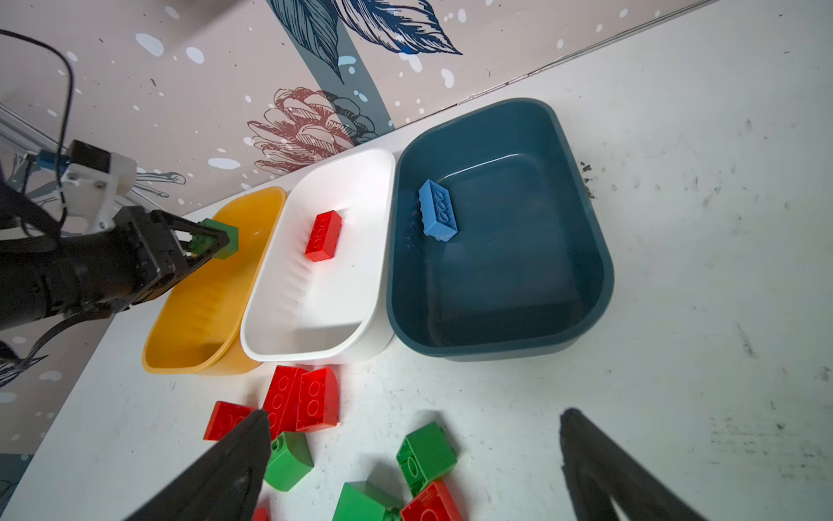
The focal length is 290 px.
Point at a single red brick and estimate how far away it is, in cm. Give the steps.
Position in the image: (323, 235)
Endpoints: (317, 261), (332, 210)
Size in the image = sqrt((332 - 317)^2 + (261 - 210)^2) = 53 px
Actual size ≈ 6.8 cm
Depth = focal length * actual size / size in the image = 290 * 6.8 / 53 = 37.2 cm
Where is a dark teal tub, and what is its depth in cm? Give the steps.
Position in the image: (586, 252)
Endpoints: (387, 276), (591, 203)
Size in the image = sqrt((591 - 387)^2 + (276 - 203)^2) = 217 px
Actual size ≈ 16.6 cm
Depth = focal length * actual size / size in the image = 290 * 16.6 / 217 = 22.2 cm
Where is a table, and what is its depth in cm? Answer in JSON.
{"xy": [676, 226], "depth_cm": 24.4}
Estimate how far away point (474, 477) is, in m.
0.22
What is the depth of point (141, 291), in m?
0.26
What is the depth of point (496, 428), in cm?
22.6
